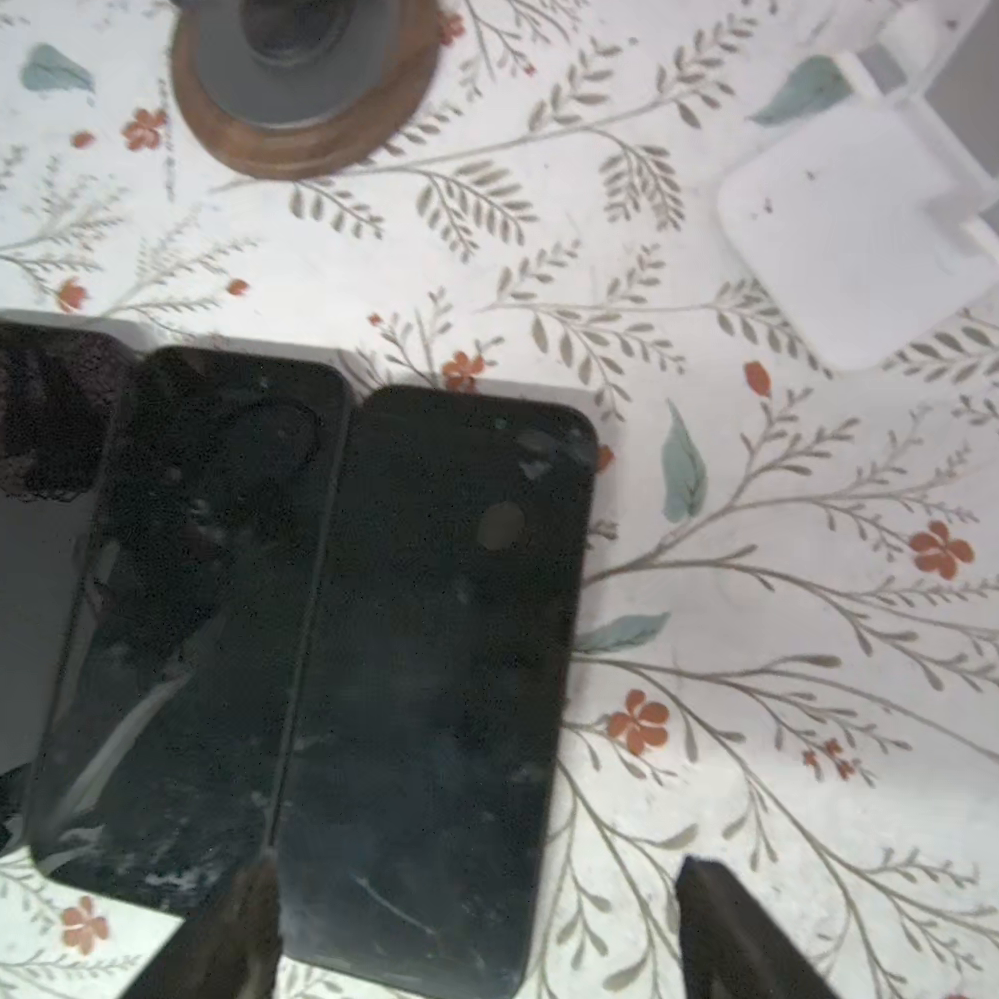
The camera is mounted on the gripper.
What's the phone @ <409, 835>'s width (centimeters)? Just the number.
7.0

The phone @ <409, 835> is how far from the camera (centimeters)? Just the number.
17.3

